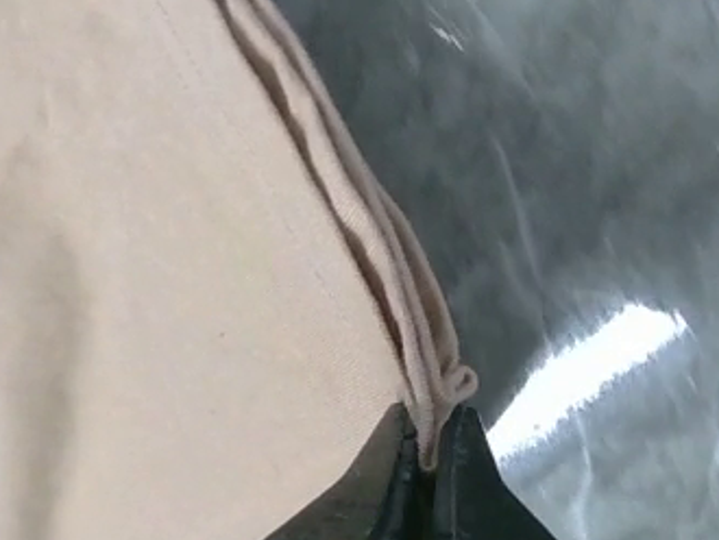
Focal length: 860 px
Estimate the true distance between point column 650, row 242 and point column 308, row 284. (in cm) Best guess: 7.6 centimeters.
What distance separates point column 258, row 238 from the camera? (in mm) 198 millimeters.
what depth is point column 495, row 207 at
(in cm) The depth is 17.8 centimeters.
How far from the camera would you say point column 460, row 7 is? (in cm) Roughly 16.7 centimeters from the viewpoint.
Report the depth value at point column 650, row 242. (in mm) Depth: 168 millimeters.
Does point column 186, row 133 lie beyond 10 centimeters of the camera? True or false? true
